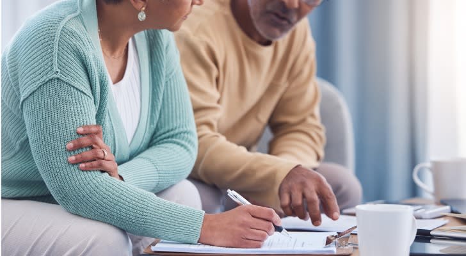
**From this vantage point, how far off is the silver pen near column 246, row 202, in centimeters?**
144 cm

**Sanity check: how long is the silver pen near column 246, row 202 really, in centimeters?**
13 cm

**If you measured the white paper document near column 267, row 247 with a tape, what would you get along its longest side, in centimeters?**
28 cm

